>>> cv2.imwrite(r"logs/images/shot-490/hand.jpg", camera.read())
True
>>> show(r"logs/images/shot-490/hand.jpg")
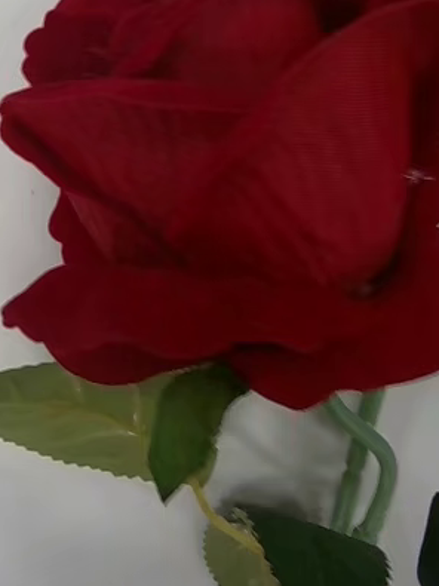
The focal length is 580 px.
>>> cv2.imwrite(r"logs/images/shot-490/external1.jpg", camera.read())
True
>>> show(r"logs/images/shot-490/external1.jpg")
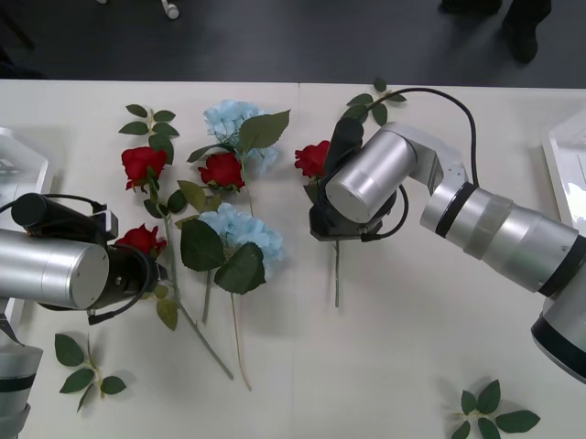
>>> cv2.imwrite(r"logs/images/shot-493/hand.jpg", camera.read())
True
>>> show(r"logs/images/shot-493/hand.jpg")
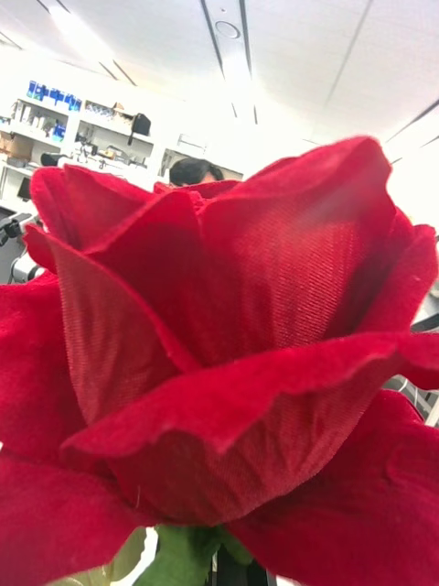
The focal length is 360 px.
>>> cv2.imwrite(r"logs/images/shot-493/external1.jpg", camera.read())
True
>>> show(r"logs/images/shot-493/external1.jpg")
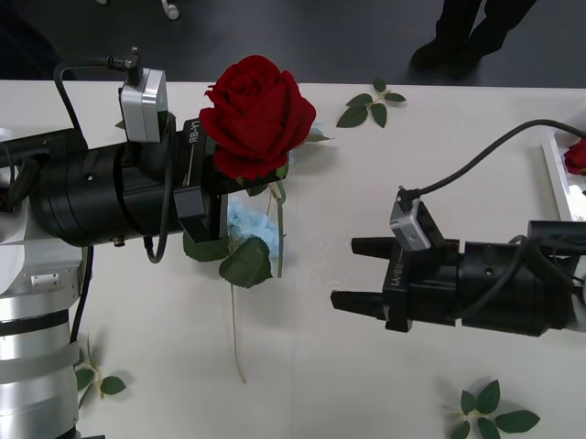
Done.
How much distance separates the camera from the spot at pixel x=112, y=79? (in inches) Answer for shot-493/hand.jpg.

About 227.5 in

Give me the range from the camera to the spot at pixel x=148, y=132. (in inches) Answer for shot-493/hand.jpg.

About 224.2 in

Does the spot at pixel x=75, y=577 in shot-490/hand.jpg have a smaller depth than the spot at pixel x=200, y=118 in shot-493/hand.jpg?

Yes

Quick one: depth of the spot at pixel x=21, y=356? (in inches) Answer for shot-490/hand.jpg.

About 5.8 in

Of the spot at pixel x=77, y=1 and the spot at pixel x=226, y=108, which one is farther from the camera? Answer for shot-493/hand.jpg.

The spot at pixel x=226, y=108

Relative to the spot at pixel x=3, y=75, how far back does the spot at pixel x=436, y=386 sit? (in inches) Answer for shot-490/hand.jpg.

About 1.5 in

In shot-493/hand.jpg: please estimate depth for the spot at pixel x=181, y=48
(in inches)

About 164.4 in

